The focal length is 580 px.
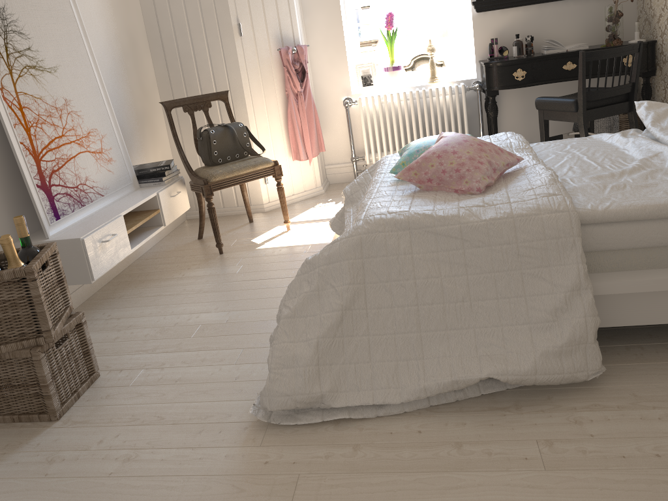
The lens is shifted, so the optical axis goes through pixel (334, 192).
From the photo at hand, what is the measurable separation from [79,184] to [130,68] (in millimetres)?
1161

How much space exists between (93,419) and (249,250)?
1.53 metres

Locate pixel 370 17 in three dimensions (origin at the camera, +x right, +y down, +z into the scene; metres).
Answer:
(0.29, -1.39, 4.55)

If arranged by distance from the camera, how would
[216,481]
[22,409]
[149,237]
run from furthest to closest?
[149,237]
[22,409]
[216,481]

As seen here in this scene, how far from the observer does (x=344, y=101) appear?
4390 mm

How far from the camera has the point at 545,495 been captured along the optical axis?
134 centimetres

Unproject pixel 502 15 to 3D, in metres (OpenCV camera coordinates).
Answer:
(1.22, -1.28, 4.17)

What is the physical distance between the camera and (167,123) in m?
4.06

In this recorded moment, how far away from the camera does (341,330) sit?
1.79m

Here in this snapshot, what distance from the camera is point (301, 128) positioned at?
4.18 meters

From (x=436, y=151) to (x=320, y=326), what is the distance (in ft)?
2.65

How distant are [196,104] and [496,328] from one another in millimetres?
2567

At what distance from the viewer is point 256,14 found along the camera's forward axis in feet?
12.8

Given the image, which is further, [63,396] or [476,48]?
[476,48]

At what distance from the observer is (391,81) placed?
4447 mm

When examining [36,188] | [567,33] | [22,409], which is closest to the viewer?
[22,409]

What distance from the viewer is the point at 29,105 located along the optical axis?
8.37 ft

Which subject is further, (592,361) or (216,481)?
(592,361)

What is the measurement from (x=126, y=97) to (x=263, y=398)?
8.03 ft

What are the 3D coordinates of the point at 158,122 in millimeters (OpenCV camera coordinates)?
(-1208, -484, 3968)

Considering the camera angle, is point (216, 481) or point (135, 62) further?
point (135, 62)

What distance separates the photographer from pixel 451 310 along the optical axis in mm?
1779

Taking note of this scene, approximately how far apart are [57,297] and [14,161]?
2.80ft
